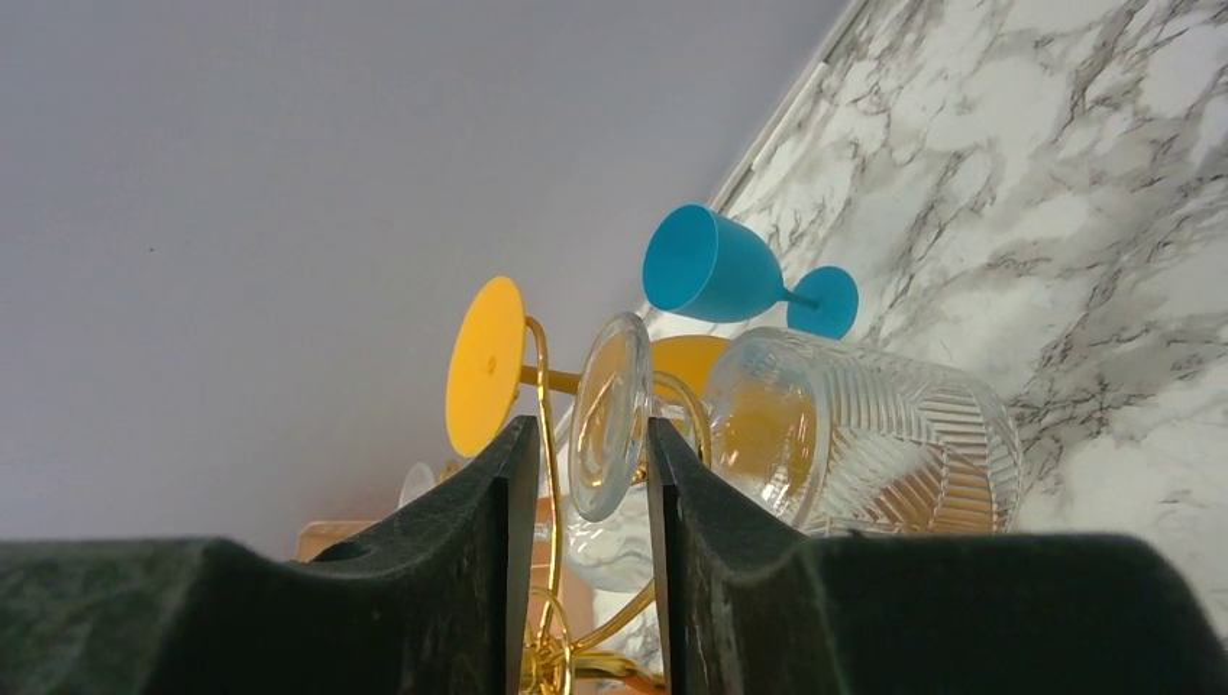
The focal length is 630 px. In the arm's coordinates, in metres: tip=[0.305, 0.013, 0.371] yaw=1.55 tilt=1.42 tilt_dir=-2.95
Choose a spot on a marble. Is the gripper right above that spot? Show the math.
Marble: pixel (995, 170)
Going straight down, the gripper lands at: (751, 462)
Offset right in the picture ≈ -0.014 m (measured in the arm's xy plane; from this camera angle, the point appears right of the landing spot)
Offset up in the picture ≈ 0.261 m
Picture right, in the arm's axes = (cos(yaw), sin(yaw)) = (cos(1.55), sin(1.55)) = (0.021, 1.000)
Picture up, in the arm's axes = (-sin(yaw), cos(yaw)) = (-1.000, 0.021)
Move = offset right × picture right + offset up × picture up = -0.014 × (0.021, 1.000) + 0.261 × (-1.000, 0.021) = (-0.261, -0.009) m
New position = tip + move = (0.305, 0.013) + (-0.261, -0.009) = (0.044, 0.004) m
Length of the move = √((-0.261)² + (-0.009)²) = 0.261 m
Lined up (within 0.02 m)? 0.261 ≥ 0.02, so no
